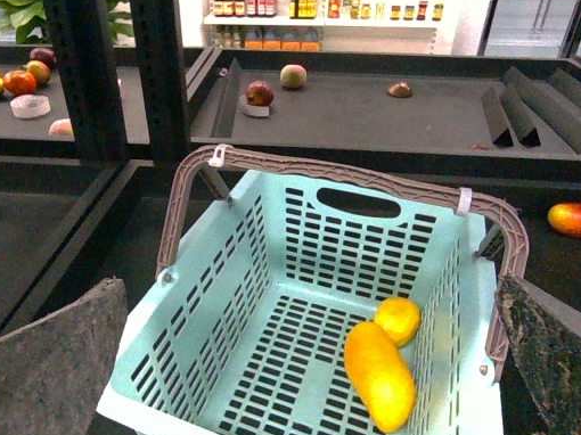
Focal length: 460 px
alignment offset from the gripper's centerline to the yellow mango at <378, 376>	Right 12 centimetres; down 35 centimetres.
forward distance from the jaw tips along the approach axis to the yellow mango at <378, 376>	25 centimetres.
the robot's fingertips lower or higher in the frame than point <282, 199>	Lower.
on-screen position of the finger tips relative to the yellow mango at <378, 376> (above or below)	Above.
